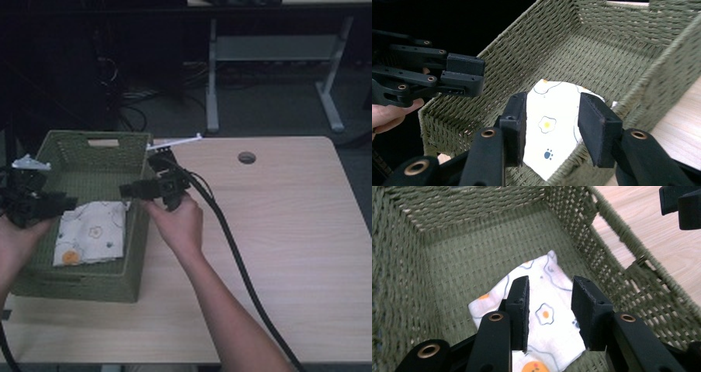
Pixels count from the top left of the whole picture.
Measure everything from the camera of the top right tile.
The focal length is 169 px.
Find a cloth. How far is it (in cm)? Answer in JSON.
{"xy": [550, 128], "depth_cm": 27.4}
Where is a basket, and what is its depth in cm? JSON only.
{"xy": [612, 23], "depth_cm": 33.3}
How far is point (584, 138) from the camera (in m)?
0.09
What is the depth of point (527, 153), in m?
0.27
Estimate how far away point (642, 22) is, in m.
0.28
